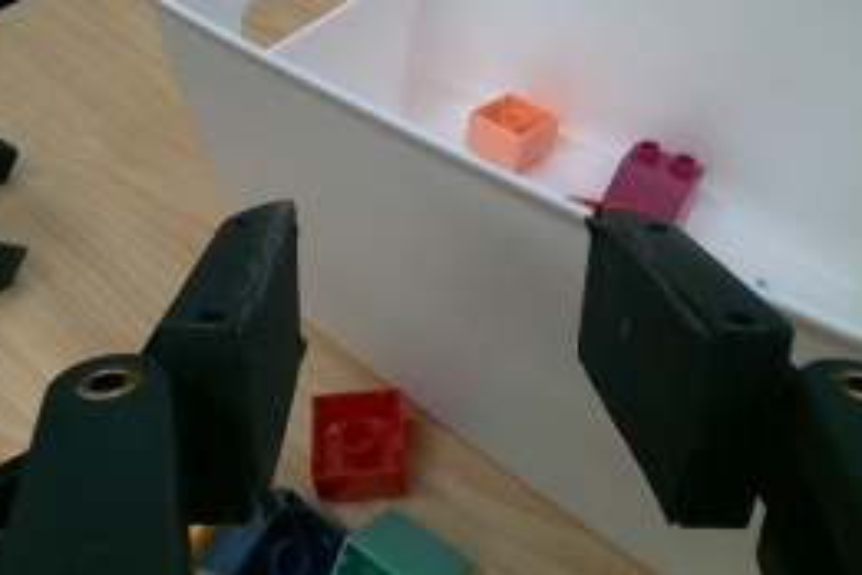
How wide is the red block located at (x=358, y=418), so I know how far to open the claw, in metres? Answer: 0.032 m
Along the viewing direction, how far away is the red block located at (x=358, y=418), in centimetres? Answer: 25.7 cm
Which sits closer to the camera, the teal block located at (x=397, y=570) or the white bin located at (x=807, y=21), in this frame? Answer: The teal block
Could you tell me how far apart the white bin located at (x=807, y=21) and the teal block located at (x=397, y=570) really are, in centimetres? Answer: 23.4 cm
